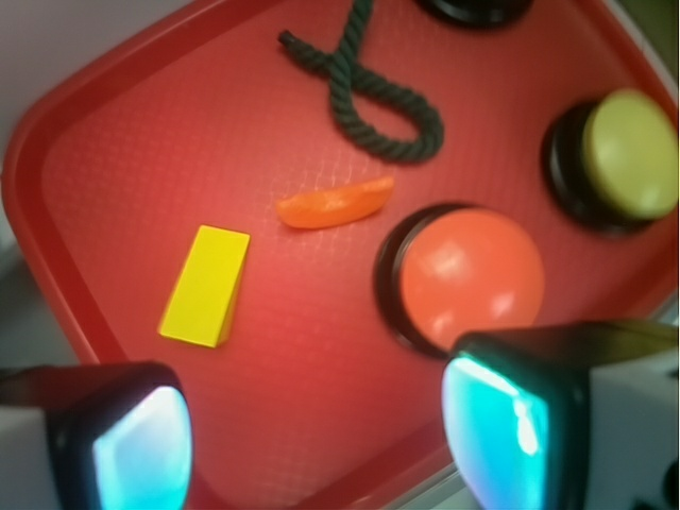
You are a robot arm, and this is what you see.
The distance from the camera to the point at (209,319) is 18cm.
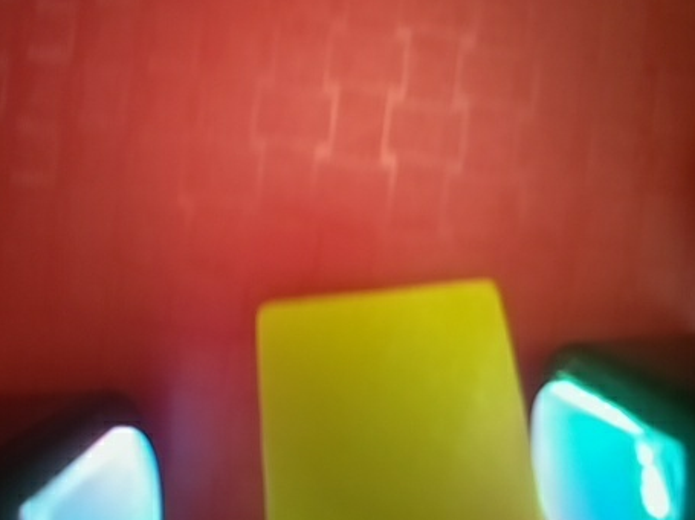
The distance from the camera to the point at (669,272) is 7cm.
